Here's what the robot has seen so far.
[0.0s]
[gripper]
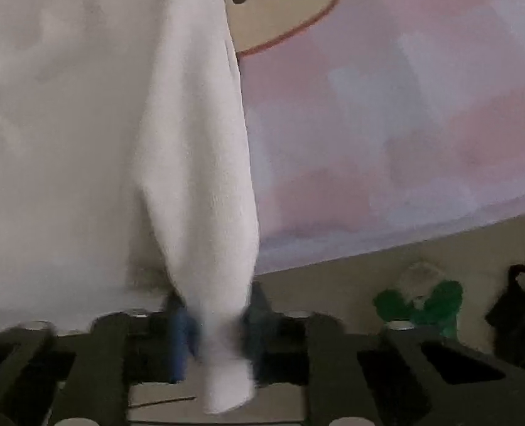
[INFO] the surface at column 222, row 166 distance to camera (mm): 120
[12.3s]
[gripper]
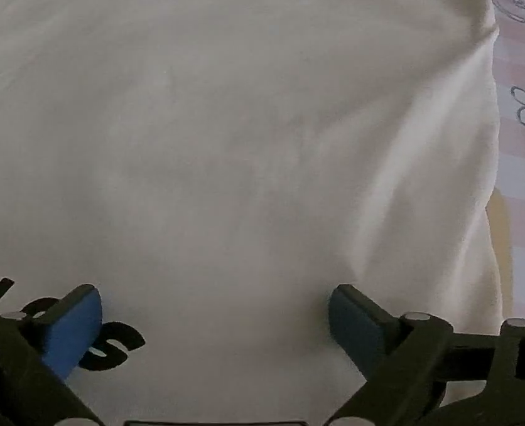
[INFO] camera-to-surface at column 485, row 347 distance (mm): 85
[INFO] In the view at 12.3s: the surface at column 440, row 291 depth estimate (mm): 163
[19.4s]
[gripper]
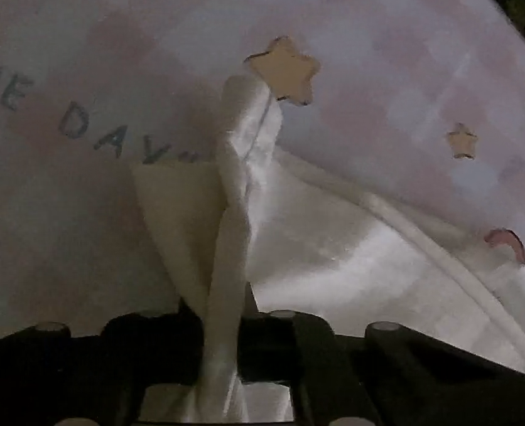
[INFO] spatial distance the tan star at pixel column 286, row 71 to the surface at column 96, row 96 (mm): 88
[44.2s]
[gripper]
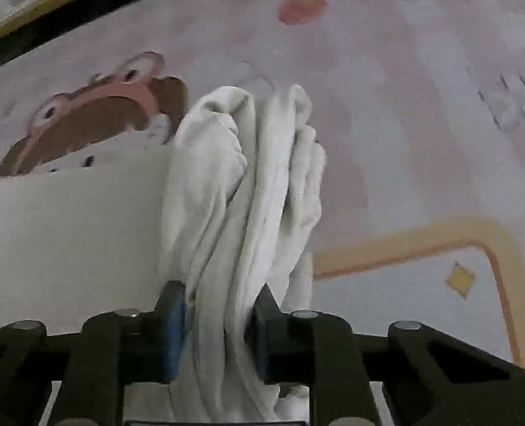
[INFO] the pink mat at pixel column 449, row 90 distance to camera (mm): 238
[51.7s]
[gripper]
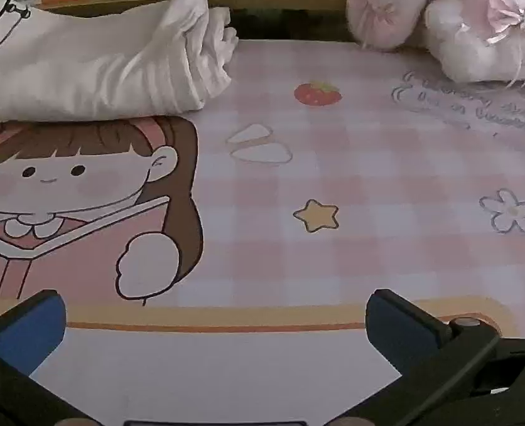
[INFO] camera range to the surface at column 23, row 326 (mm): 94
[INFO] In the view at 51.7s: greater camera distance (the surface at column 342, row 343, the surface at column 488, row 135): surface at column 488, row 135
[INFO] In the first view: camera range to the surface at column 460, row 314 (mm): 693
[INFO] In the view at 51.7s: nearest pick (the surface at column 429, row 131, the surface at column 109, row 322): surface at column 109, row 322
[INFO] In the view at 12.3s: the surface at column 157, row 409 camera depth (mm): 142
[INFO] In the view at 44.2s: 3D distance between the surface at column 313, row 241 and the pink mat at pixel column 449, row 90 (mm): 113
